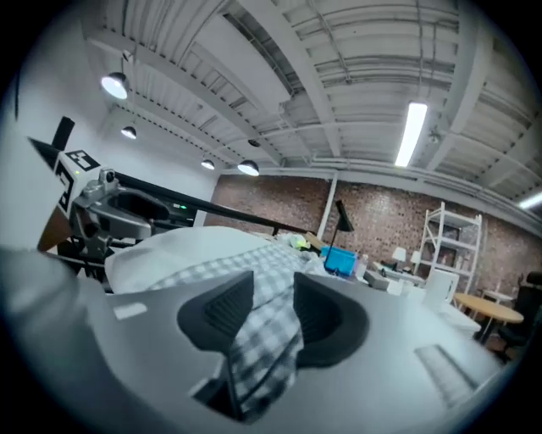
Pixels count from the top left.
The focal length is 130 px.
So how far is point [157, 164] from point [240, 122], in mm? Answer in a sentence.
The real-world distance between point [157, 164] and point [240, 122] is approximately 4016mm.
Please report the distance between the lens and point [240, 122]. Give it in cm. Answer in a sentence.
Point [240, 122] is at a depth of 256.7cm.
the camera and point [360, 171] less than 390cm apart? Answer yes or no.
Yes
